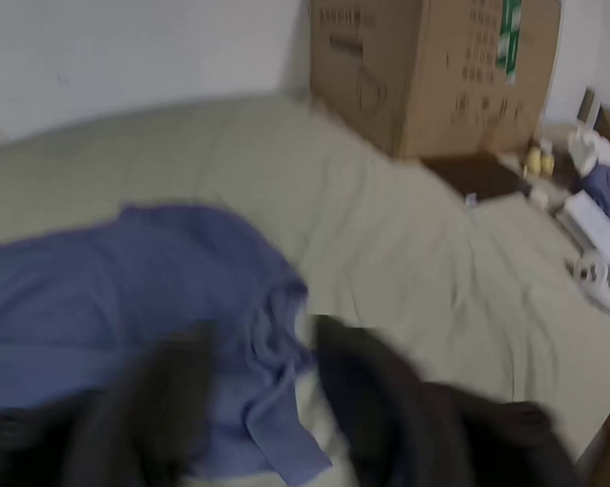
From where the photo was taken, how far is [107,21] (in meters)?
0.56

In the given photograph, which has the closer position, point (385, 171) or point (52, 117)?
point (385, 171)

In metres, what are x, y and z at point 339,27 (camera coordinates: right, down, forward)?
(0.116, -0.583, 0.618)

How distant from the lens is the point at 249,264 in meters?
0.33

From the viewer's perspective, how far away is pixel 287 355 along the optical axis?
249mm

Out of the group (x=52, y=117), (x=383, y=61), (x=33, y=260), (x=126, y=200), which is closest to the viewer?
(x=33, y=260)

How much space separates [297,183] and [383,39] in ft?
1.20

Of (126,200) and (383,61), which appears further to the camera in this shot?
(383,61)

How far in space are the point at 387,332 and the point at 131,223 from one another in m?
0.36

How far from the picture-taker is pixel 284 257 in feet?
1.14

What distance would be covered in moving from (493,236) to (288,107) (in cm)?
62.7

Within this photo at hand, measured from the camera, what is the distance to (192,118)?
67.4 cm

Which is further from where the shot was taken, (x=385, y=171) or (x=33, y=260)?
(x=385, y=171)

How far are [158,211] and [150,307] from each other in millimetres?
151

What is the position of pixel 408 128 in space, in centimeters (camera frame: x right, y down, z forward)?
(21.5, -22.1, 51.5)

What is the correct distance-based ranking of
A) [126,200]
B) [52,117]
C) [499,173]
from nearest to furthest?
[126,200], [499,173], [52,117]

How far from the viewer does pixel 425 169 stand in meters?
0.54

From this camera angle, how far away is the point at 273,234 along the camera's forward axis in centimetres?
38.3

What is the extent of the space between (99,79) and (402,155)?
3.278 feet

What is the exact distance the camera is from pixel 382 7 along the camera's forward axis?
0.43m

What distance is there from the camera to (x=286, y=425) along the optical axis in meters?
0.21

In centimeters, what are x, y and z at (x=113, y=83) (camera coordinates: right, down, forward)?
(-66.1, -54.2, 71.1)

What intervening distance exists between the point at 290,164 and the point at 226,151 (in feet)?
0.46
